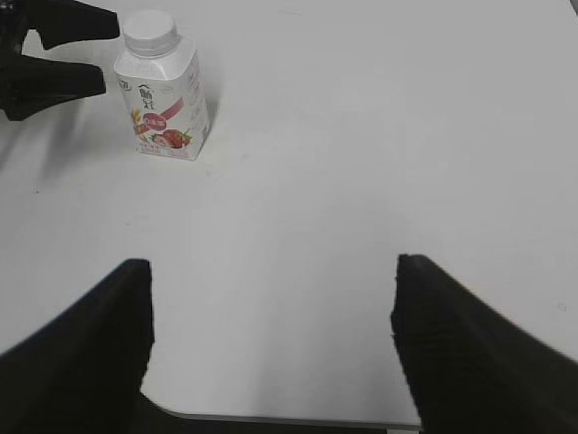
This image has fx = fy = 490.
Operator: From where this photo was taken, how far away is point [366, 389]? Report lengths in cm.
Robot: Estimated at 33.9 centimetres.
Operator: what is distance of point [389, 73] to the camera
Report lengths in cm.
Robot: Roughly 50.5 centimetres.
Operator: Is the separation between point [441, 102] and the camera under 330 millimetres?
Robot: no
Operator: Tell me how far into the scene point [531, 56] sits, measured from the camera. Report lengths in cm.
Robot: Approximately 51.2 centimetres.
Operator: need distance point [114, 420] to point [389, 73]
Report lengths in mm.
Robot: ~469 millimetres
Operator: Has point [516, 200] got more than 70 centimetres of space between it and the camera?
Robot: no
